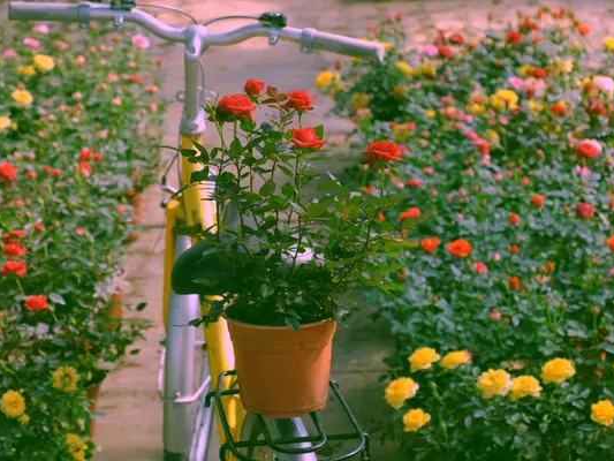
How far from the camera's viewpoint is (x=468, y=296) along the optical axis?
9.29 ft

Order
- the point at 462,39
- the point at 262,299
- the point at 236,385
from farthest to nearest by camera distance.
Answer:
the point at 462,39 > the point at 236,385 > the point at 262,299

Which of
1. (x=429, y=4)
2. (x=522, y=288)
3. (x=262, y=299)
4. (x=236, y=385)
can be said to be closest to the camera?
(x=262, y=299)

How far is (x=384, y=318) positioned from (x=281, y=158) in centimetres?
237

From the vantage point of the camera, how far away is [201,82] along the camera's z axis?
2.07 m

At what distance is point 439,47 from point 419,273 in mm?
1892

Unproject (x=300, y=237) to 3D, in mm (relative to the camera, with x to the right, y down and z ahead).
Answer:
(-10, 10, 1326)

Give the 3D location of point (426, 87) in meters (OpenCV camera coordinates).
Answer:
(0.58, -0.70, 4.67)

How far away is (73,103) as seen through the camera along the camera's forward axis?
4468 mm

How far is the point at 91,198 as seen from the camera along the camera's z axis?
3.59m

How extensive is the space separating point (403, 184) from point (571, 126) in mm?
848

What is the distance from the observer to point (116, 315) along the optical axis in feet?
11.5

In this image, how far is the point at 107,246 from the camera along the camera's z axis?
3312 millimetres

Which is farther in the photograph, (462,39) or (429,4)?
(429,4)

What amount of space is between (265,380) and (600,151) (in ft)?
8.77

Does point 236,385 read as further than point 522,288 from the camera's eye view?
No

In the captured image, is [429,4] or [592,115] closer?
[592,115]

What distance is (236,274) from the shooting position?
1335 millimetres

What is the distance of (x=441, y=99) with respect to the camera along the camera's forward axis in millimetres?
4219

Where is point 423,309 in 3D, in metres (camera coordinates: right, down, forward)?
(0.35, 0.24, 2.89)

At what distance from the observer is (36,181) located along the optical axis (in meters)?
3.62

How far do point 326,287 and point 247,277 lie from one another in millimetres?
111

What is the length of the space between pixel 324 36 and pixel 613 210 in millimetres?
1795
